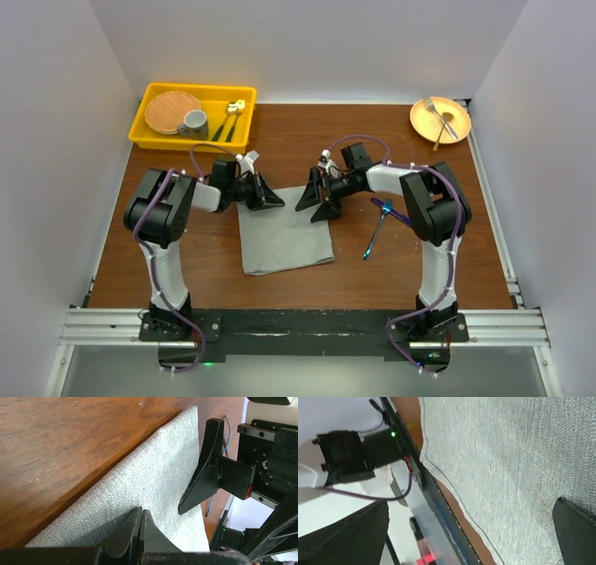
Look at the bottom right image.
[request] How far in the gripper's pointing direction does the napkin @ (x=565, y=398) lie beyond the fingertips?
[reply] 1.6cm
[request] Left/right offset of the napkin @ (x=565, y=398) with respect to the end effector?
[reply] 3.8cm to the right
